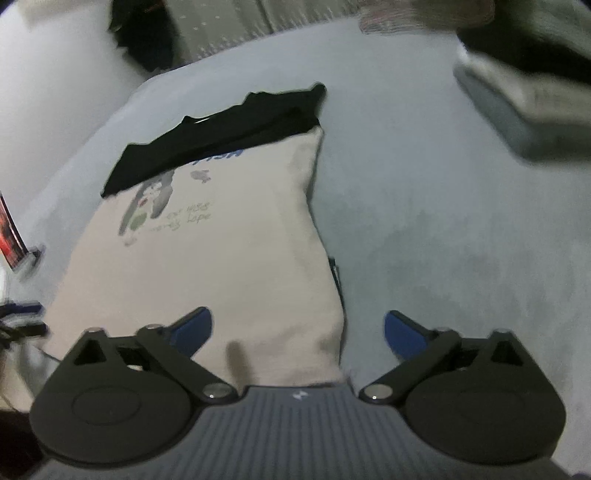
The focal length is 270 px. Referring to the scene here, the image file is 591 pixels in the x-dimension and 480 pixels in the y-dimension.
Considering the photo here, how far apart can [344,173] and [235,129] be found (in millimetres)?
197

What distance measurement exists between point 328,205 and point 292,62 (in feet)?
1.814

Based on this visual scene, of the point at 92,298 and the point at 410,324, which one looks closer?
the point at 410,324

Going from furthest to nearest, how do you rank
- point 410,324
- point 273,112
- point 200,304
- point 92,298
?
point 273,112 > point 92,298 > point 200,304 > point 410,324

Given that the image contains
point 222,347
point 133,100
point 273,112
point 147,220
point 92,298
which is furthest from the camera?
point 133,100

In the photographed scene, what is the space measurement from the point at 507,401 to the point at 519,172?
0.237 metres

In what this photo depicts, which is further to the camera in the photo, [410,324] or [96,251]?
[96,251]

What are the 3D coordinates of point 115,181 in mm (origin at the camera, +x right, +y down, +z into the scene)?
(-326, -114, 403)

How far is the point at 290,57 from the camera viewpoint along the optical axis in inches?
25.05

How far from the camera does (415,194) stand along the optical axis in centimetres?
20.9

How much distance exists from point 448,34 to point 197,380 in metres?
0.899

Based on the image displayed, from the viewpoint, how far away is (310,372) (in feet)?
0.462

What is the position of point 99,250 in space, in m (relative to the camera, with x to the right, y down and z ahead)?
(-0.272, 0.006, 0.306)

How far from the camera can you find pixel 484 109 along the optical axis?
0.797 feet

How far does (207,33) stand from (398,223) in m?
2.709

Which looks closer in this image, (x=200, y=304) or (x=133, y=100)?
(x=200, y=304)

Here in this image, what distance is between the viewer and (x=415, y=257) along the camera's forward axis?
174 millimetres

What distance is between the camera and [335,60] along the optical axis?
1.659 feet

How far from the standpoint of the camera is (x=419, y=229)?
187 millimetres

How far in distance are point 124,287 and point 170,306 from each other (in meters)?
0.081

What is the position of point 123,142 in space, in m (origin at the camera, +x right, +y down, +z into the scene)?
(-0.497, -0.293, 0.629)

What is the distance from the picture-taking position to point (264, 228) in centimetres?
22.9

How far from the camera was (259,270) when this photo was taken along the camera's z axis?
0.663 feet
